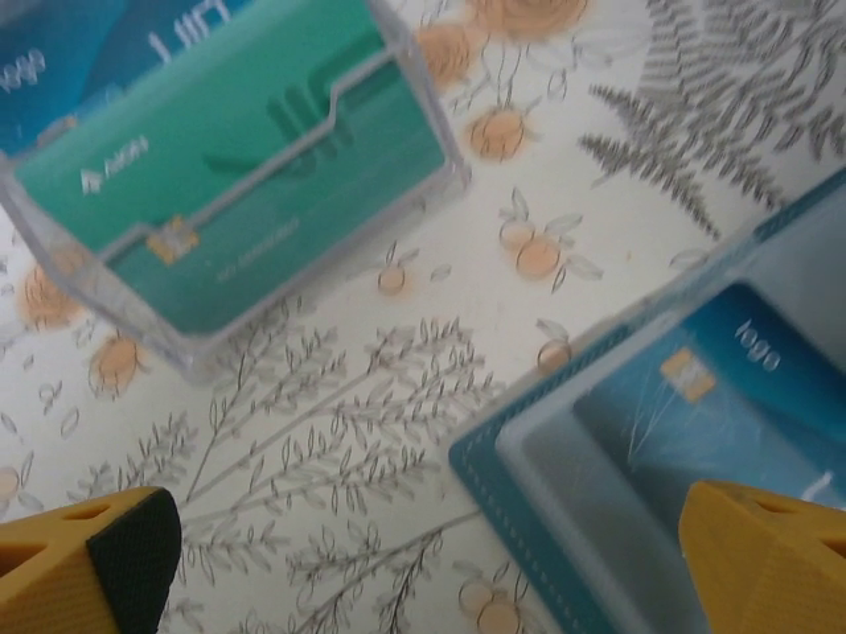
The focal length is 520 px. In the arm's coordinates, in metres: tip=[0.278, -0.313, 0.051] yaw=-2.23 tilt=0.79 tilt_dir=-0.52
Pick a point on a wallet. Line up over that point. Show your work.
Wallet: at (529, 489)
Going straight down, the gripper lands at: (453, 506)
Gap right in the image ≈ 0.020 m
Gap up in the image ≈ 0.004 m
Image right, in the arm's axes = (cos(yaw), sin(yaw)) = (cos(-2.23), sin(-2.23)) = (-0.612, -0.790)
Image up, in the arm's axes = (-sin(yaw), cos(yaw)) = (0.790, -0.612)
Move = gap right · image right + gap up · image up = 0.020 · (-0.612, -0.790) + 0.004 · (0.790, -0.612) = (-0.009, -0.018) m
New position = tip + move = (0.278, -0.313) + (-0.009, -0.018) = (0.269, -0.331) m
Distance to move = √((-0.009)² + (-0.018)²) = 0.02012 m
Lined up before moving (within 0.02 m)? 0.02012 ≥ 0.02, so no
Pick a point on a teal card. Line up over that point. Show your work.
Teal card: at (238, 172)
Going straight down, the gripper lands at: (453, 506)
Gap right in the image ≈ -0.048 m
Gap up in the image ≈ 0.082 m
Image right, in the arm's axes = (cos(yaw), sin(yaw)) = (cos(-2.23), sin(-2.23)) = (-0.612, -0.790)
Image up, in the arm's axes = (-sin(yaw), cos(yaw)) = (0.790, -0.612)
Move = gap right · image right + gap up · image up = -0.048 · (-0.612, -0.790) + 0.082 · (0.790, -0.612) = (0.094, -0.012) m
New position = tip + move = (0.278, -0.313) + (0.094, -0.012) = (0.372, -0.325) m
Distance to move = √(0.094² + (-0.012)²) = 0.095 m
Lined up before moving (within 0.02 m)? 0.095 ≥ 0.02, so no
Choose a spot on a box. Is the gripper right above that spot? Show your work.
Box: at (443, 165)
Going straight down, the gripper lands at: (453, 506)
Gap right in the image ≈ 0.002 m
Gap up in the image ≈ 0.095 m
Image right, in the arm's axes = (cos(yaw), sin(yaw)) = (cos(-2.23), sin(-2.23)) = (-0.612, -0.790)
Image up, in the arm's axes = (-sin(yaw), cos(yaw)) = (0.790, -0.612)
Move = gap right · image right + gap up · image up = 0.002 · (-0.612, -0.790) + 0.095 · (0.790, -0.612) = (0.074, -0.060) m
New position = tip + move = (0.278, -0.313) + (0.074, -0.060) = (0.352, -0.373) m
Distance to move = √(0.074² + (-0.060)²) = 0.095 m
Lined up (within 0.02 m)? 0.095 ≥ 0.02, so no
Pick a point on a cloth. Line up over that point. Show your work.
Cloth: at (331, 436)
Going straight down, the gripper lands at: (453, 506)
Gap right in the image ≈ -0.033 m
Gap up in the image ≈ 0.019 m
Image right, in the arm's axes = (cos(yaw), sin(yaw)) = (cos(-2.23), sin(-2.23)) = (-0.612, -0.790)
Image up, in the arm's axes = (-sin(yaw), cos(yaw)) = (0.790, -0.612)
Move = gap right · image right + gap up · image up = -0.033 · (-0.612, -0.790) + 0.019 · (0.790, -0.612) = (0.035, 0.014) m
New position = tip + move = (0.278, -0.313) + (0.035, 0.014) = (0.313, -0.299) m
Distance to move = √(0.035² + 0.014²) = 0.038 m
Lined up before moving (within 0.02 m)? 0.038 ≥ 0.02, so no
